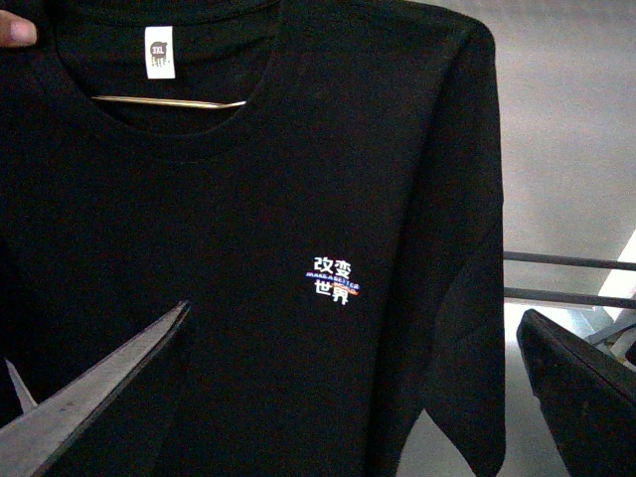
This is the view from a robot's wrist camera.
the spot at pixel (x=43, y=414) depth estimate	6.4 cm
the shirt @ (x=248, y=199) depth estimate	27.6 cm
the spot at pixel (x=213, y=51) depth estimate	25.1 cm
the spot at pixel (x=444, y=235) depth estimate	29.0 cm
